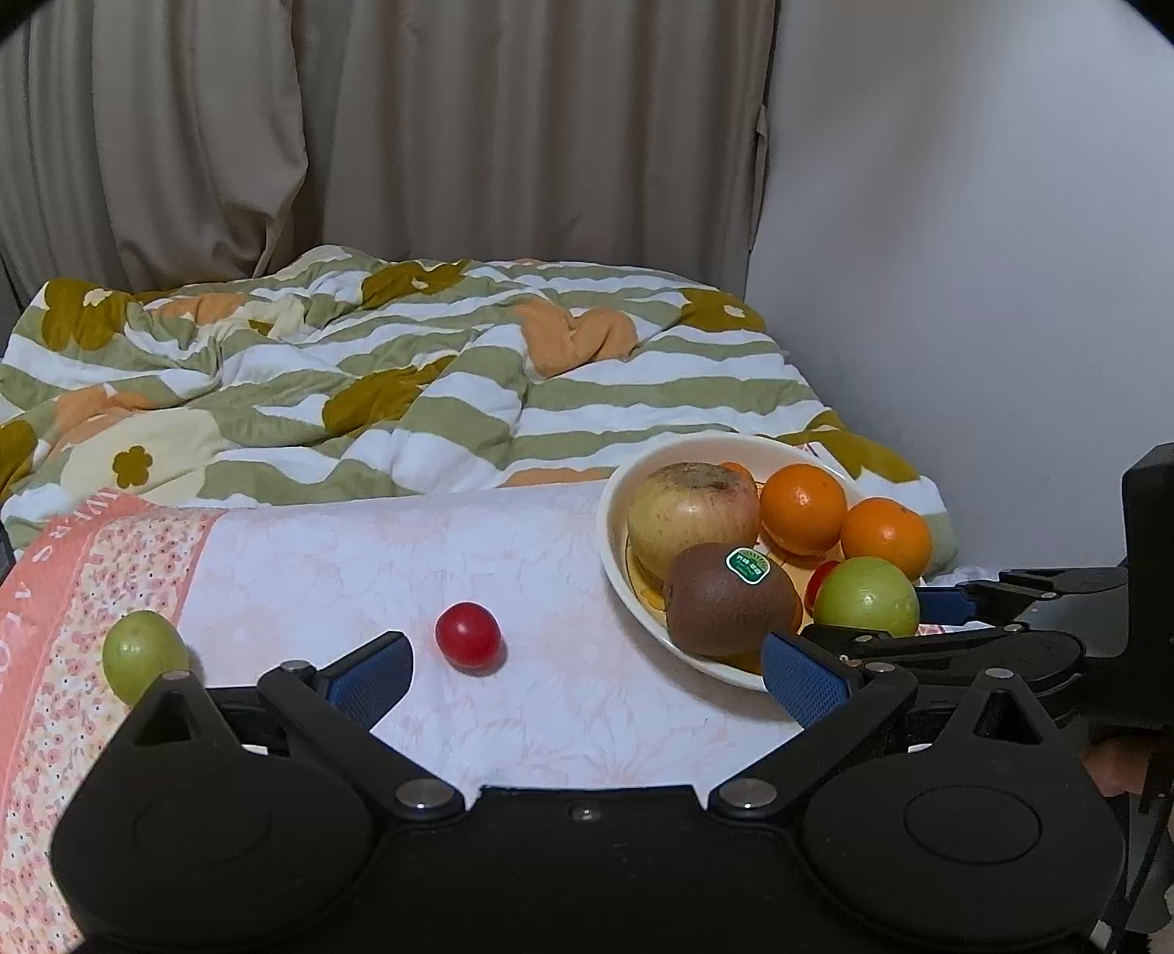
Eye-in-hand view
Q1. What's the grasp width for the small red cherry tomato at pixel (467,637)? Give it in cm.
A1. 3.5 centimetres

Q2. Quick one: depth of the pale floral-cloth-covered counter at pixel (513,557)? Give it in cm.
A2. 31.6 centimetres

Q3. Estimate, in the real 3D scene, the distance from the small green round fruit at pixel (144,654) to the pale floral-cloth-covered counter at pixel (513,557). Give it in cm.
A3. 21.4 centimetres

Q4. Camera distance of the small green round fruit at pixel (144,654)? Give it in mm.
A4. 193 millimetres

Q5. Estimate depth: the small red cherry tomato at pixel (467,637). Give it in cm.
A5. 25.1 centimetres

